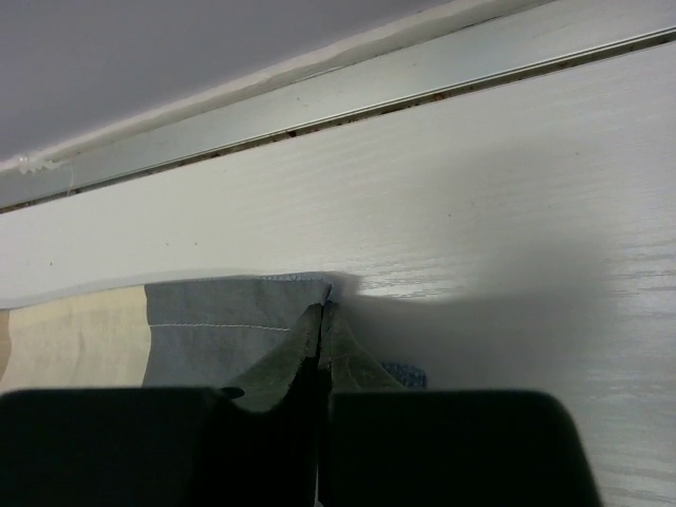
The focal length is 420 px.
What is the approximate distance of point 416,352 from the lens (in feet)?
0.472

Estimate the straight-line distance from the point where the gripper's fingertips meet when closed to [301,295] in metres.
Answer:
0.011

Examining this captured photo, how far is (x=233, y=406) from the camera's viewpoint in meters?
0.039

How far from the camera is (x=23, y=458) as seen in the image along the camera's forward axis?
0.031 metres

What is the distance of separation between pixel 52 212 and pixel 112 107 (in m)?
0.092

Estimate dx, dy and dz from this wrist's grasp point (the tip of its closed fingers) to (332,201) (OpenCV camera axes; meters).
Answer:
(0.002, -0.041, 0.012)

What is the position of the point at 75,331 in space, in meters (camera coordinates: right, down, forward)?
(-0.135, 0.038, 0.212)

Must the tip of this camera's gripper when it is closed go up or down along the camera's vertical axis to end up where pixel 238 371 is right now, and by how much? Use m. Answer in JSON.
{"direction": "down", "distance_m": 0.025}

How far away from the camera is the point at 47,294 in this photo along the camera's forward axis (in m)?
0.244

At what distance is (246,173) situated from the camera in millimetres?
182

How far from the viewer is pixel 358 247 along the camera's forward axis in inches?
6.10

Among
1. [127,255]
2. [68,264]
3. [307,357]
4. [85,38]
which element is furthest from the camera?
[68,264]

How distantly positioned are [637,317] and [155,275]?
7.59 inches

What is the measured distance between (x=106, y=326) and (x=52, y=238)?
91 mm

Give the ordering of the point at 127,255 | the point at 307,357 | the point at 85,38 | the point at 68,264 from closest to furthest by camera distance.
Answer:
the point at 307,357 → the point at 85,38 → the point at 127,255 → the point at 68,264

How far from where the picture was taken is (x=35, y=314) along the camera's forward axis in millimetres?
231

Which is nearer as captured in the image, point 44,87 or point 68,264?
point 44,87

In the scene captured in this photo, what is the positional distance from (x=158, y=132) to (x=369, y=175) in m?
0.121

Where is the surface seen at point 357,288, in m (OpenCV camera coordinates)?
(0.006, 0.012, 0.154)

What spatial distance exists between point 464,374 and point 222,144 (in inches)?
5.56

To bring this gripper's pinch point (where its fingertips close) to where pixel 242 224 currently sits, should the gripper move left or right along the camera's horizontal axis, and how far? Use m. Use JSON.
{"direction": "left", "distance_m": 0.037}

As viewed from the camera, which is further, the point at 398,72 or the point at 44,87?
the point at 44,87

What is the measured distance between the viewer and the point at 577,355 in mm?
122

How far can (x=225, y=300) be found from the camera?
16.7 centimetres

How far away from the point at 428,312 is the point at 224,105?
0.129 m

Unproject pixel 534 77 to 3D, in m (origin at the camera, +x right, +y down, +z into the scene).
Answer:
(0.061, -0.056, 0.130)

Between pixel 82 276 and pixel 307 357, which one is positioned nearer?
pixel 307 357
